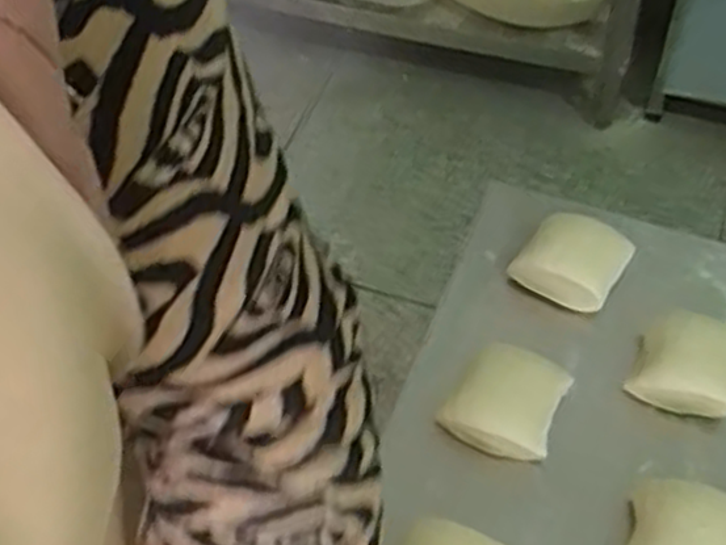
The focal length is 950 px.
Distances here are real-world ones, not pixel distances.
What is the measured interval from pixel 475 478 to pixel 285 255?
336 mm

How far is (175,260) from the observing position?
0.254 metres

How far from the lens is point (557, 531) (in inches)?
22.24

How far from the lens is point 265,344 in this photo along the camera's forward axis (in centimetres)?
28.9

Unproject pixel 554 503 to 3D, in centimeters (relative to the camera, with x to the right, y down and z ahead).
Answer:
(11.6, 13.9, 57.2)

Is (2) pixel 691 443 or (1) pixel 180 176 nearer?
(1) pixel 180 176

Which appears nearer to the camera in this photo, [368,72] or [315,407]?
[315,407]

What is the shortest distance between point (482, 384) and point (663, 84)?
1.248 metres

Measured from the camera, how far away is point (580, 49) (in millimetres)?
1553

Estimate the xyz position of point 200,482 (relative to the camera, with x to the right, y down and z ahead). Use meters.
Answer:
(-0.054, 0.070, 0.320)

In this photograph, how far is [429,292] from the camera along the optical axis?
1566 millimetres

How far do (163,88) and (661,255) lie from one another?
19.64 inches

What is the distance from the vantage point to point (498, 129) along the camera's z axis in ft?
5.347

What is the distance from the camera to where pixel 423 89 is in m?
1.700

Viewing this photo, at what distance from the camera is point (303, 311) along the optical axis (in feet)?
1.001

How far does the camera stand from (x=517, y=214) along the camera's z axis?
0.670m

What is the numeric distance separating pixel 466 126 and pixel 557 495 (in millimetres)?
1144

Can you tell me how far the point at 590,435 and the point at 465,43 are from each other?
3.761 feet

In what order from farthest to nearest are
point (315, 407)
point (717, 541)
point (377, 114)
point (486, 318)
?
point (377, 114), point (486, 318), point (717, 541), point (315, 407)

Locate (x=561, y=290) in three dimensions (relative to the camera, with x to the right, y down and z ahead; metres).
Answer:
(0.132, 0.012, 0.628)

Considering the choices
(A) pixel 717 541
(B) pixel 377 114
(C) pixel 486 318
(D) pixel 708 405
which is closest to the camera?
(A) pixel 717 541

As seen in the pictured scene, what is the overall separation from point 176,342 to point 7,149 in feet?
0.394

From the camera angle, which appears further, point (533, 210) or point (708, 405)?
point (533, 210)
